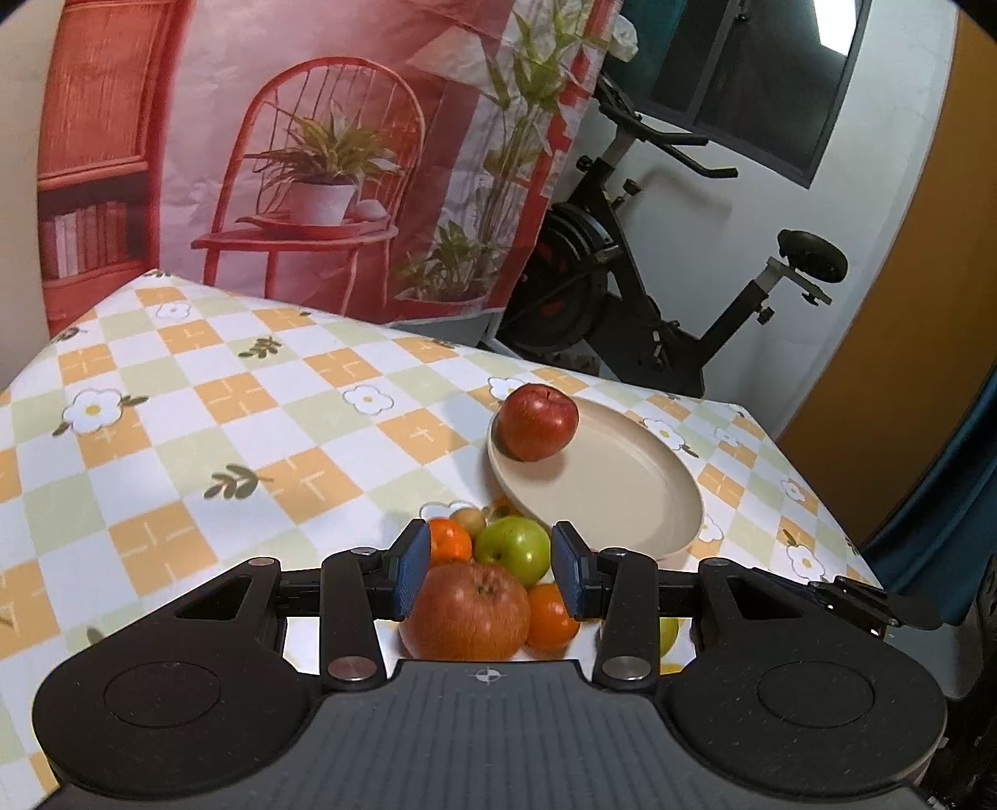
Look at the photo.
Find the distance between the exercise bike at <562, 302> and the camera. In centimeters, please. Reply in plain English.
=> The camera sees the exercise bike at <562, 302> at a depth of 142.3 centimeters.
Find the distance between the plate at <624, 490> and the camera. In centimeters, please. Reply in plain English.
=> The camera sees the plate at <624, 490> at a depth of 38.9 centimeters.
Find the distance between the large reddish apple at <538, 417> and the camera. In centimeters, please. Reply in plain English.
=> The camera sees the large reddish apple at <538, 417> at a depth of 34.5 centimeters.
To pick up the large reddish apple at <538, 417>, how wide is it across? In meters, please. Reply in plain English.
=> In reality, the large reddish apple at <538, 417> is 0.059 meters wide.
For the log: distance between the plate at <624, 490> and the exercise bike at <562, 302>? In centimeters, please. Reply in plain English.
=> A straight line from the plate at <624, 490> to the exercise bike at <562, 302> would be 112.8 centimeters long.
